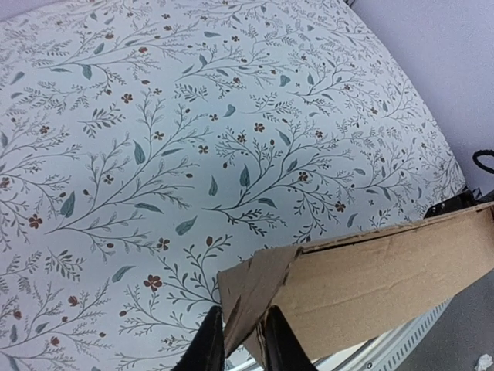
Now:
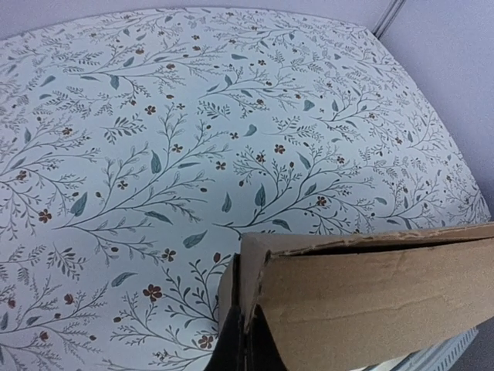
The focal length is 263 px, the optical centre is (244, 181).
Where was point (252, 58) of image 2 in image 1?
[225, 34]
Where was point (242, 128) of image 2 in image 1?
[221, 109]
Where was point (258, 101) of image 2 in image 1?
[235, 80]
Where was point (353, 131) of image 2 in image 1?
[329, 103]
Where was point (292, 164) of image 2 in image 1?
[272, 141]
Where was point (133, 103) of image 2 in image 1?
[109, 92]
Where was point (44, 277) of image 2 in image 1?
[45, 283]
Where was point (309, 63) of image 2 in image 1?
[283, 36]
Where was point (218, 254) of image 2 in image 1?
[210, 238]
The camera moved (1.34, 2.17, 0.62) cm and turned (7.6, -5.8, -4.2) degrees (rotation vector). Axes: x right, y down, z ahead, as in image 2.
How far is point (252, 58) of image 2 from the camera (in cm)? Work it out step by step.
In image 1: (225, 34)
Lens distortion: too large to triangulate
Depth by eye ≈ 46.7 cm
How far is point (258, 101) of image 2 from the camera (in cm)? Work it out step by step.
In image 1: (235, 80)
Lens distortion: too large to triangulate
Depth by eye ≈ 41.5 cm
